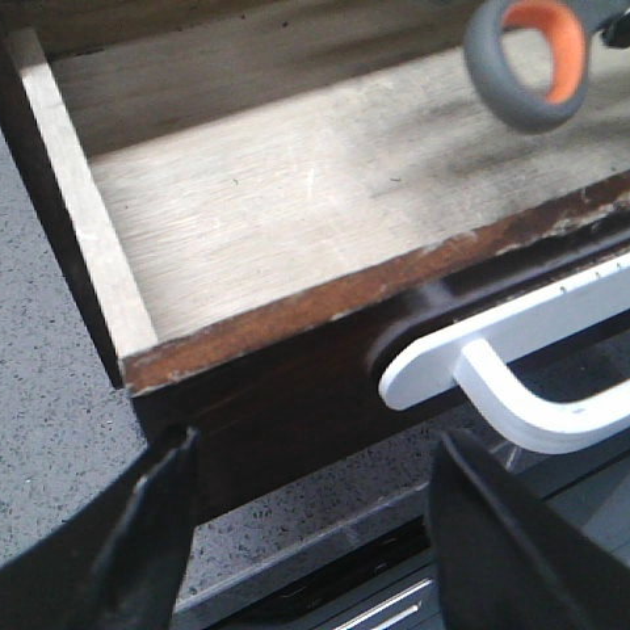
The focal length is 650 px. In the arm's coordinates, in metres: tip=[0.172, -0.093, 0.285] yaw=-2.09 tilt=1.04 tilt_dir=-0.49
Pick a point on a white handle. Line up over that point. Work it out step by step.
White handle: at (534, 423)
Where the gripper would land: (316, 584)
Offset right in the picture ~ 0.050 m
Offset up in the picture ~ 0.022 m
Picture right, in the arm's axes = (cos(yaw), sin(yaw)) = (cos(-2.09), sin(-2.09)) = (-0.496, -0.868)
Picture up, in the arm's axes = (-sin(yaw), cos(yaw)) = (0.868, -0.496)
Move = offset right * picture right + offset up * picture up = 0.050 * (-0.496, -0.868) + 0.022 * (0.868, -0.496) = (-0.006, -0.054) m
New position = tip + move = (0.172, -0.093) + (-0.006, -0.054) = (0.166, -0.147) m
Length of the move = sqrt((-0.006)**2 + (-0.054)**2) = 0.054 m
Lined up before moving (within 0.02 m)? 0.054 >= 0.02, so no
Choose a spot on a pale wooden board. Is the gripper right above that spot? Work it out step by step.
Pale wooden board: at (133, 335)
Where the gripper would land: (316, 584)
Offset right in the picture ~ -0.041 m
Offset up in the picture ~ 0.037 m
Picture right, in the arm's axes = (cos(yaw), sin(yaw)) = (cos(-2.09), sin(-2.09)) = (-0.496, -0.868)
Picture up, in the arm's axes = (-sin(yaw), cos(yaw)) = (0.868, -0.496)
Move = offset right * picture right + offset up * picture up = -0.041 * (-0.496, -0.868) + 0.037 * (0.868, -0.496) = (0.052, 0.017) m
New position = tip + move = (0.172, -0.093) + (0.052, 0.017) = (0.224, -0.076) m
Length of the move = sqrt(0.052**2 + 0.017**2) = 0.055 m
Lined up (within 0.02 m)? 0.055 >= 0.02, so no
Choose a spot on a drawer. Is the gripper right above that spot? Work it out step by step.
Drawer: at (276, 187)
Where the gripper would land: (316, 584)
Offset right in the picture ~ -0.017 m
Offset up in the picture ~ 0.150 m
Picture right, in the arm's axes = (cos(yaw), sin(yaw)) = (cos(-2.09), sin(-2.09)) = (-0.496, -0.868)
Picture up, in the arm's axes = (-sin(yaw), cos(yaw)) = (0.868, -0.496)
Move = offset right * picture right + offset up * picture up = -0.017 * (-0.496, -0.868) + 0.150 * (0.868, -0.496) = (0.139, -0.060) m
New position = tip + move = (0.172, -0.093) + (0.139, -0.060) = (0.311, -0.153) m
Length of the move = sqrt(0.139**2 + (-0.060)**2) = 0.151 m
Lined up (within 0.02 m)? 0.151 >= 0.02, so no
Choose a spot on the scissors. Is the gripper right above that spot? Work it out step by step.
Scissors: at (567, 22)
Where the gripper would land: (316, 584)
Offset right in the picture ~ 0.078 m
Offset up in the picture ~ 0.145 m
Picture right, in the arm's axes = (cos(yaw), sin(yaw)) = (cos(-2.09), sin(-2.09)) = (-0.496, -0.868)
Picture up, in the arm's axes = (-sin(yaw), cos(yaw)) = (0.868, -0.496)
Move = offset right * picture right + offset up * picture up = 0.078 * (-0.496, -0.868) + 0.145 * (0.868, -0.496) = (0.087, -0.140) m
New position = tip + move = (0.172, -0.093) + (0.087, -0.140) = (0.259, -0.233) m
Length of the move = sqrt(0.087**2 + (-0.140)**2) = 0.165 m
Lined up (within 0.02 m)? 0.165 >= 0.02, so no
